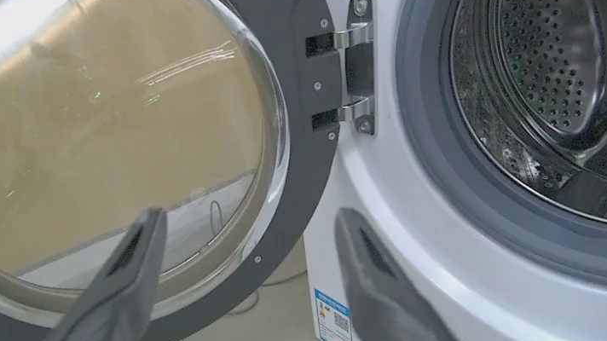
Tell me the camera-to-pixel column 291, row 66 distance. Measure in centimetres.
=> roughly 39.3 cm
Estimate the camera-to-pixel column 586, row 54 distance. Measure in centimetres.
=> roughly 65.2 cm
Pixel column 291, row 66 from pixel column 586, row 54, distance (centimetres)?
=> roughly 48.8 cm
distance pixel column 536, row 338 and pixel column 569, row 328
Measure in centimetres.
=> roughly 3.1 cm
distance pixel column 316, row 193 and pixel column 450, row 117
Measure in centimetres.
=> roughly 15.7 cm
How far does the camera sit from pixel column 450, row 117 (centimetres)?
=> roughly 45.8 cm
